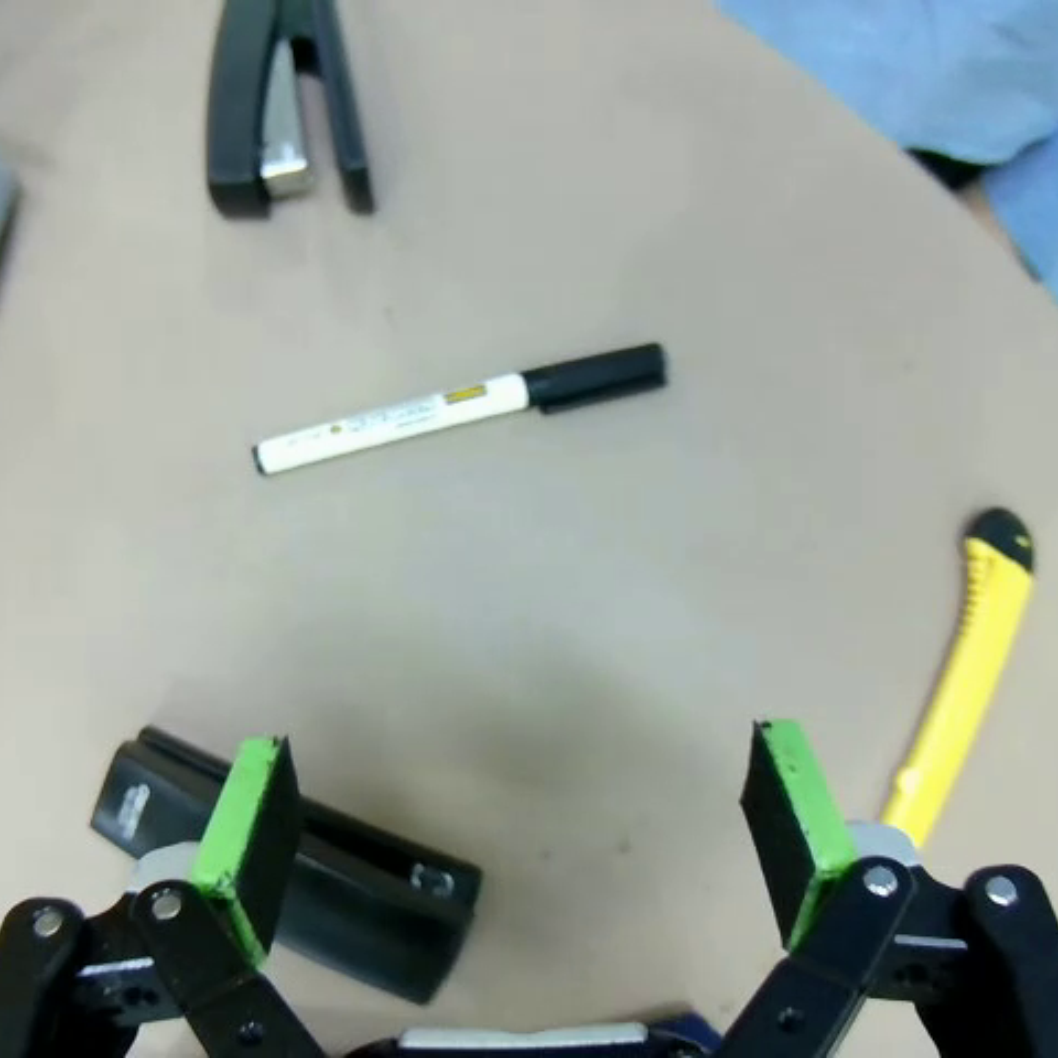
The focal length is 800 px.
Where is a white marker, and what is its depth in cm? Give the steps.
Position in the image: (622, 373)
Edges: (255, 453), (664, 363)
Apparent size = √((664 - 255)² + (453 - 363)²) = 419 px
Real size ≈ 13.6 cm
Distance = focal length × real size / apparent size = 800 × 13.6 / 419 = 26.0 cm
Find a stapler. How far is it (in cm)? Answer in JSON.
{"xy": [270, 38], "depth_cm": 23.5}
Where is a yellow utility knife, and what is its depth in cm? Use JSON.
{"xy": [995, 541], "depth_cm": 26.6}
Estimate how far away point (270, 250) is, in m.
0.26
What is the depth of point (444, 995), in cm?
24.1
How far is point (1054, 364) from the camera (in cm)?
28.8
